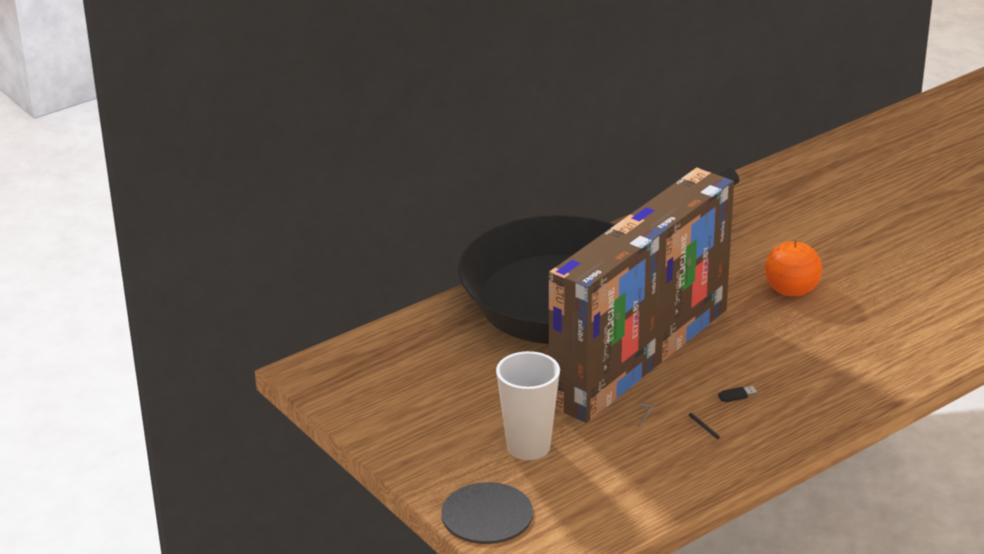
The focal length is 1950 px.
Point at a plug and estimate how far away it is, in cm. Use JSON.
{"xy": [736, 394], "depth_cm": 216.5}
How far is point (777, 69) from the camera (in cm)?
302.0
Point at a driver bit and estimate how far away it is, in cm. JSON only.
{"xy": [703, 425], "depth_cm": 212.4}
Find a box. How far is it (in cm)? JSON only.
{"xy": [639, 292], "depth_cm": 213.3}
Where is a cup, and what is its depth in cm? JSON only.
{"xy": [528, 402], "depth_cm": 203.3}
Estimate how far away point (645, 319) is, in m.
2.164
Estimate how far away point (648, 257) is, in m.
2.121
